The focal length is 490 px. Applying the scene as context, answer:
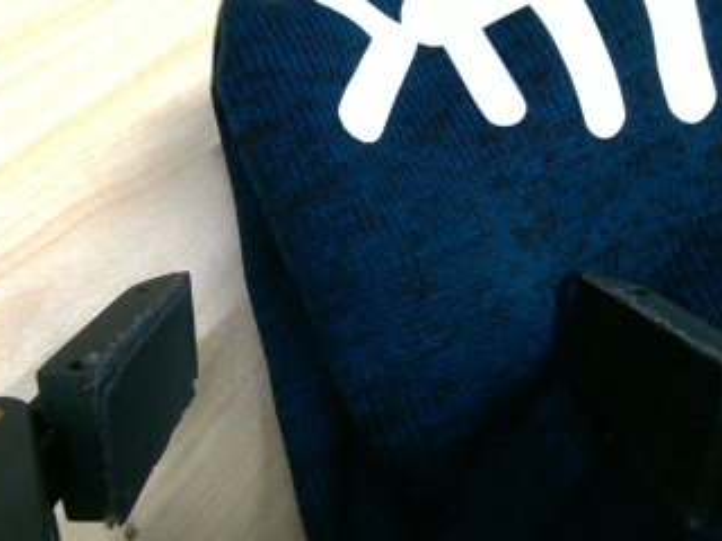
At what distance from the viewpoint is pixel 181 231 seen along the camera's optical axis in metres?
0.120

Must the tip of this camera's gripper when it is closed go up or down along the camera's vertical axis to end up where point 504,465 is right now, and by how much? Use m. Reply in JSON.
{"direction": "down", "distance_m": 0.028}

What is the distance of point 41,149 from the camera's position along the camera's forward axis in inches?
4.70

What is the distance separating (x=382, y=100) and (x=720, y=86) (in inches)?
3.17

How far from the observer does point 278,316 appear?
0.335 ft

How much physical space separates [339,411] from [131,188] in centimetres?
7.8

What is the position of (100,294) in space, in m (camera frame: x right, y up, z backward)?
(-0.061, -0.006, -0.111)

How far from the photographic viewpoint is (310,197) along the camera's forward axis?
0.085 metres

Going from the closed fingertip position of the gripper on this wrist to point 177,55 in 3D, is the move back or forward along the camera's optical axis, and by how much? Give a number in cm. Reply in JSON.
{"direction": "forward", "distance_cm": 2.5}

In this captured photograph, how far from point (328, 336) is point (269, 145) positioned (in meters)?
0.035

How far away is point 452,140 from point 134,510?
0.098 metres

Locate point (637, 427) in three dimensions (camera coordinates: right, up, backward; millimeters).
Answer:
(44, -25, -79)

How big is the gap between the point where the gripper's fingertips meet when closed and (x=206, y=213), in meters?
0.050

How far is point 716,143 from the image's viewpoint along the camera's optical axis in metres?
0.112

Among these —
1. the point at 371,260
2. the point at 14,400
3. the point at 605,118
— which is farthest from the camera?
the point at 605,118

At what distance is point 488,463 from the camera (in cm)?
8.7

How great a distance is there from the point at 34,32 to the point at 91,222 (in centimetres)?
6.2

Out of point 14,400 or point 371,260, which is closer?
point 14,400

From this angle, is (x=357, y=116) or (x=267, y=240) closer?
(x=357, y=116)

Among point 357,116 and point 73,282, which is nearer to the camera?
point 357,116

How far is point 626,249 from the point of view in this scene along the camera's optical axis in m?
0.108

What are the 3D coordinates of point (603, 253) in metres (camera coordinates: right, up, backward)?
(0.051, 0.004, -0.106)

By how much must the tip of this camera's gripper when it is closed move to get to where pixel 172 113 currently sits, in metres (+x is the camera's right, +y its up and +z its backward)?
(-0.056, 0.049, -0.018)

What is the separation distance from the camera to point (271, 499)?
0.341ft

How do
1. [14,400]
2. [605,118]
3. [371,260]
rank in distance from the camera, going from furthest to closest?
[605,118] > [371,260] > [14,400]

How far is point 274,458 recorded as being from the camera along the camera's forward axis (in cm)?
10.6

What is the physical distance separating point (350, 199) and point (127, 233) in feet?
0.210
